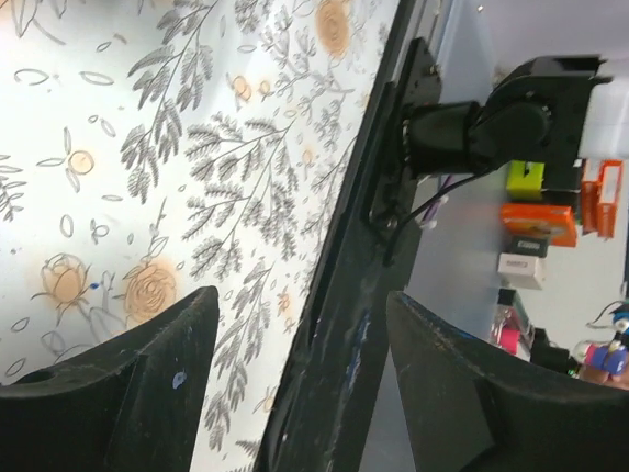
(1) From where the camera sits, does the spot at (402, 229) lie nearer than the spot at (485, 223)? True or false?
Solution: true
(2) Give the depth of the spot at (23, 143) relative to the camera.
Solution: 15.1 cm
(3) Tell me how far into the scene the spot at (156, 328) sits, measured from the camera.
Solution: 10.2 cm
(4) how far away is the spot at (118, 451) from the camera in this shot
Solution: 7.0 cm
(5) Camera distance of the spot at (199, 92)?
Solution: 21.3 cm
